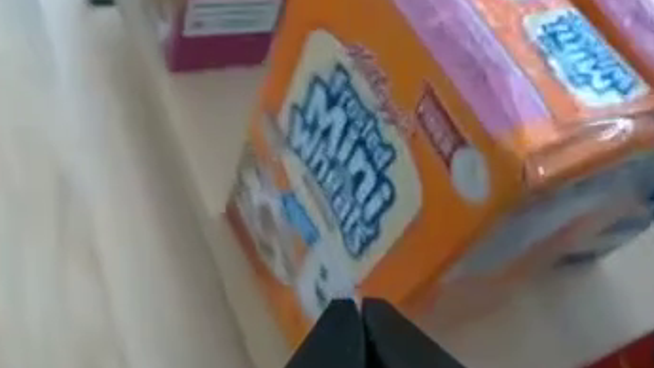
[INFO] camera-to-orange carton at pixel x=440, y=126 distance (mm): 121
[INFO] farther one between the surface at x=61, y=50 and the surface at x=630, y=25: surface at x=61, y=50
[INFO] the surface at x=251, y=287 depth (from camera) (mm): 223
